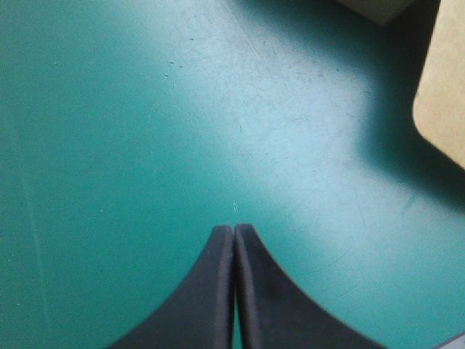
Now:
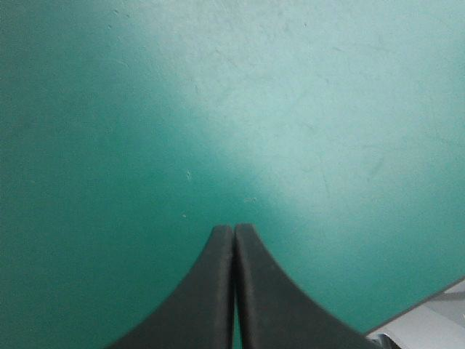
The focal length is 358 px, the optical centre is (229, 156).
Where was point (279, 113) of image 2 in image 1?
[316, 151]
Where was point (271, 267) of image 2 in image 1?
on the gripper
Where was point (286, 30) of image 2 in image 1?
[322, 76]
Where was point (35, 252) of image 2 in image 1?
[100, 273]
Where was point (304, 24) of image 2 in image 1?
[338, 71]
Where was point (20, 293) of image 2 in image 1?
[85, 310]
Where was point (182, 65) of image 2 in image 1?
[228, 108]
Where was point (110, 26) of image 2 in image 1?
[167, 76]
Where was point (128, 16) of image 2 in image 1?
[182, 67]
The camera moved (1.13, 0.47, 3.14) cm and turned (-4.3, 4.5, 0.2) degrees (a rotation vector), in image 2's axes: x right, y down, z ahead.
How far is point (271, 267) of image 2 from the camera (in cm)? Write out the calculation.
In image 1: it moves with the camera, so can't triangulate
Estimated depth ≈ 8.8 cm
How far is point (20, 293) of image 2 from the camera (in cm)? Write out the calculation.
In image 1: (85, 310)
Lens distortion: small
Corrected for the turn = (85, 310) rotated by (4.3, -4.5, -0.2) degrees = (57, 284)
Parallax in x = 57 − 20 = 37 px
Pixels from centre = 57 − 229 = -172 px
Depth = (focal length × move right − pixels from centre × move ahead) ÷ parallax = (358 × 1.13 − (-172) × 3.14) ÷ 37 = (404.54 − (-540.08)) ÷ 37 = 944.62 ÷ 37 = 25.5 cm
